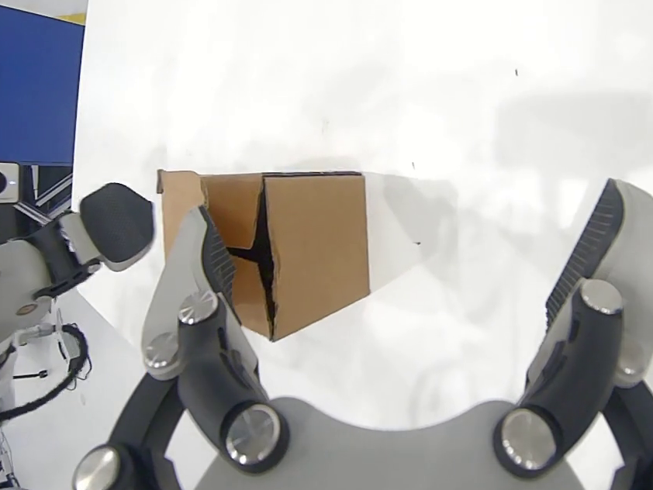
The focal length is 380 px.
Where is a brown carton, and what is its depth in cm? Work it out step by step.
Location: (293, 235)
Edge pixels: (262, 334), (264, 173)
Size in the image = √((264 − 262)² + (334 − 173)²) = 161 px
Actual size ≈ 7.9 cm
Distance = focal length × actual size ÷ size in the image = 380 × 7.9 ÷ 161 = 18.6 cm
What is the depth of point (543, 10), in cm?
18.7
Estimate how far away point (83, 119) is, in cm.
49.1
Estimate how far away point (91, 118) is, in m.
0.47
